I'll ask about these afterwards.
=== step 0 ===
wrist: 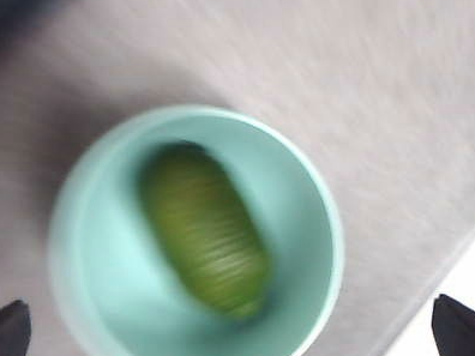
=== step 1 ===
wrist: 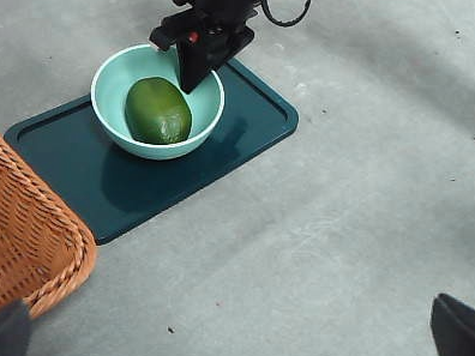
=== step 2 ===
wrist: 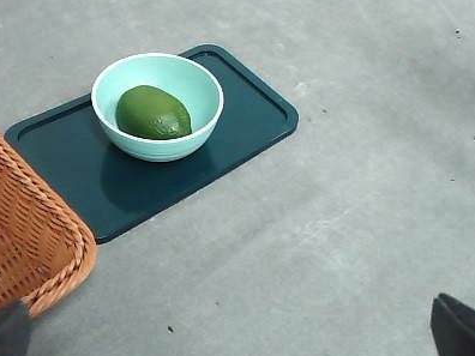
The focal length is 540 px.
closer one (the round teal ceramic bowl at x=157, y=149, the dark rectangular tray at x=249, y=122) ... the round teal ceramic bowl
